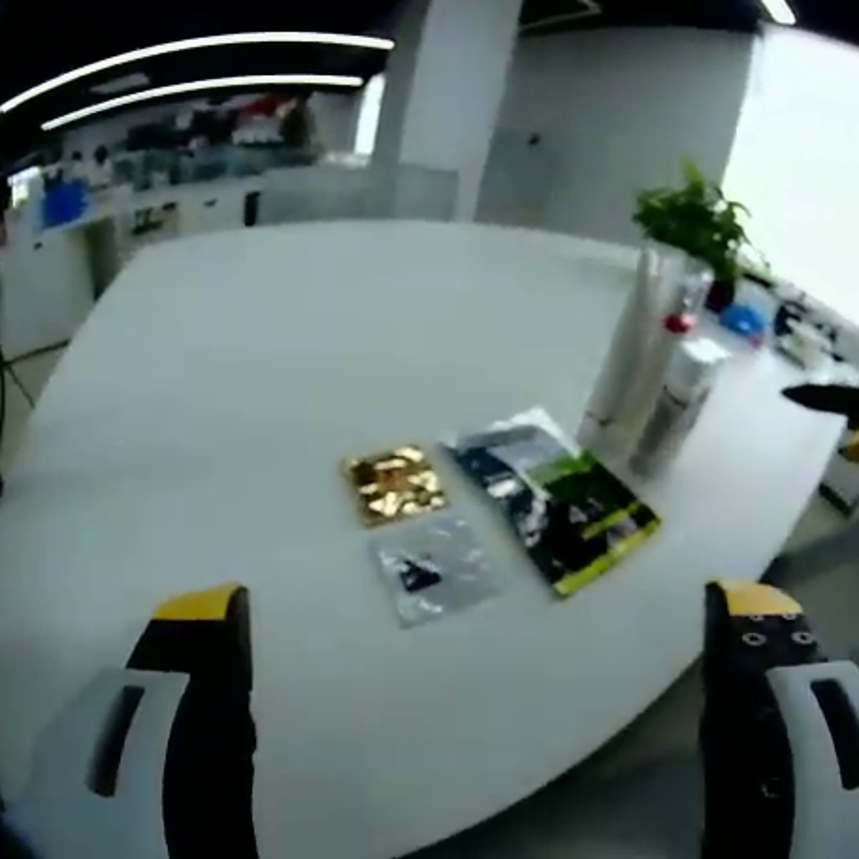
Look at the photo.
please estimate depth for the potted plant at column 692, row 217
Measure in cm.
The potted plant at column 692, row 217 has a depth from the camera of 81.9cm.
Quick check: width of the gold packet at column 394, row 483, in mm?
The gold packet at column 394, row 483 is roughly 59mm across.
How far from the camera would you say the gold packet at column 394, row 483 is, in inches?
The range from the camera to the gold packet at column 394, row 483 is 10.9in.
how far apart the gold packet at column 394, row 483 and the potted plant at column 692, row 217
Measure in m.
The direct distance between the gold packet at column 394, row 483 and the potted plant at column 692, row 217 works out to 1.015m.
